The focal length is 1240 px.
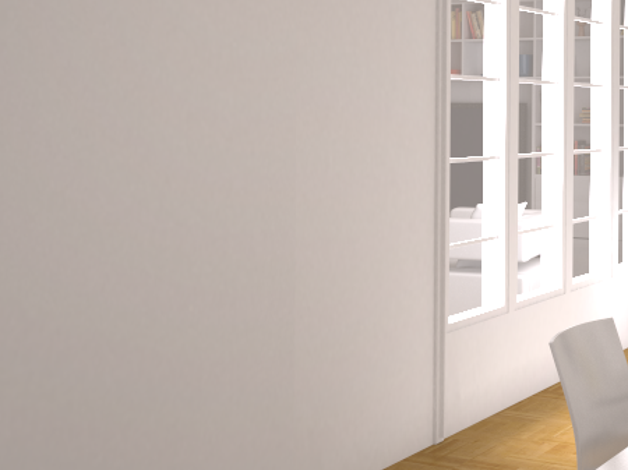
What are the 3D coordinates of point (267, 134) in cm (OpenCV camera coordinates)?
(-16, -34, 422)

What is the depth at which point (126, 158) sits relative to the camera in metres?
3.64

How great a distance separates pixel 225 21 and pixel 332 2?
0.97m

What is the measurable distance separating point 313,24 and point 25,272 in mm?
1835

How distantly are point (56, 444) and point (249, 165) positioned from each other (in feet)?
3.75

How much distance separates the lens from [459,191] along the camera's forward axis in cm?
601

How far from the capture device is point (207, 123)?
12.9ft

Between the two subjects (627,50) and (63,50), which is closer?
(63,50)

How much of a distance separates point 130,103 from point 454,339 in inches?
108

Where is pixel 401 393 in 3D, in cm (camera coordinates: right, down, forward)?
(39, 69, 551)

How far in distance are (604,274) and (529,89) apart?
1.58 metres

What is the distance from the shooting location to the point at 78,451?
11.7 feet

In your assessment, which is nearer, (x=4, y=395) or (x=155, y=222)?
(x=4, y=395)

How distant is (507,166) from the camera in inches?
250

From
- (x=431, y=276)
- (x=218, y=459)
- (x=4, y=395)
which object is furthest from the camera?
(x=431, y=276)

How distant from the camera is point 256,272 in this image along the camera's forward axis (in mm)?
4217

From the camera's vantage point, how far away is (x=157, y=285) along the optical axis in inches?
149

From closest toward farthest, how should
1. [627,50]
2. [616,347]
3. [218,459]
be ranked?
[616,347], [218,459], [627,50]

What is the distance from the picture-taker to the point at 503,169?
250 inches

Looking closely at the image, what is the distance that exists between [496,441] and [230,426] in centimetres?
205

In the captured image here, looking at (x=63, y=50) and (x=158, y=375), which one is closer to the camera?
(x=63, y=50)

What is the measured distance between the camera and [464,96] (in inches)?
236

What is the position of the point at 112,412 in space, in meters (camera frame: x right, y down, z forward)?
(-0.58, 0.51, 3.66)
